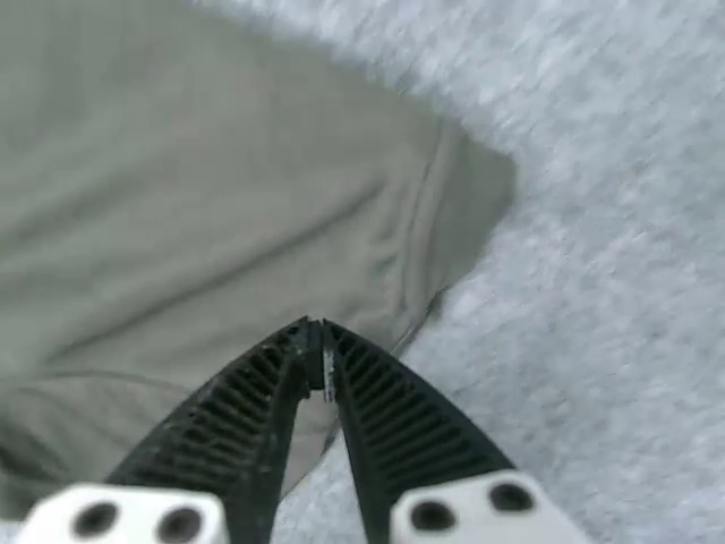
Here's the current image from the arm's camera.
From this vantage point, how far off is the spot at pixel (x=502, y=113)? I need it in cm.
Approximately 15.6 cm
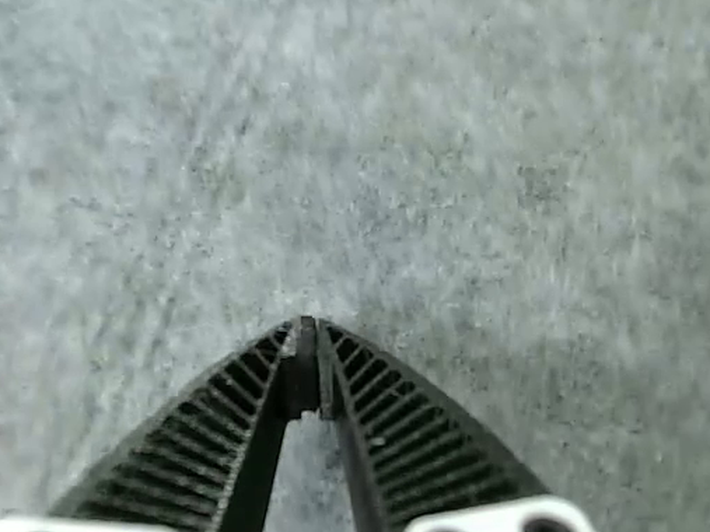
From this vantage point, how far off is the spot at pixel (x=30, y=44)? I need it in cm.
Approximately 12.6 cm
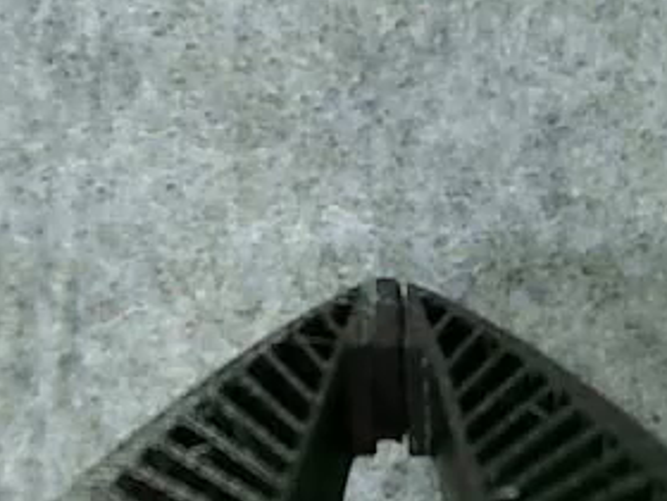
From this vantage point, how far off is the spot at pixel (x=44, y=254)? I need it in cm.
Approximately 12.7 cm
